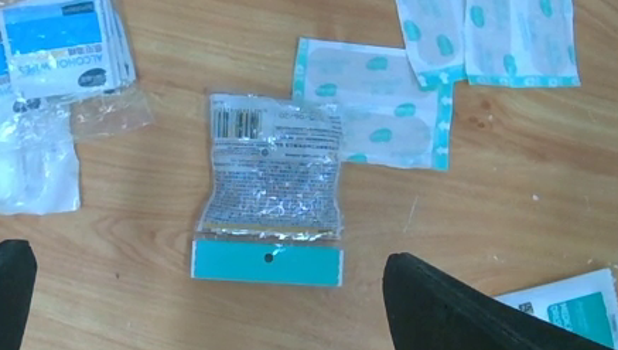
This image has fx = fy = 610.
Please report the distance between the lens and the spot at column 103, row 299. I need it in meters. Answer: 0.311 m, roughly.
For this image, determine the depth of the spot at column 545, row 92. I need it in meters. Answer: Roughly 0.361 m.
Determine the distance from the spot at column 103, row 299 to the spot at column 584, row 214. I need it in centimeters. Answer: That's roughly 26.9 cm.
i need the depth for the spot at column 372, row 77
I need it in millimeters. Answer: Roughly 340 mm from the viewpoint.
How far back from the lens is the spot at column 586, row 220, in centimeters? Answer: It's roughly 36.7 cm from the lens.
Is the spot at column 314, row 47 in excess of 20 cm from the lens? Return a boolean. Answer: true
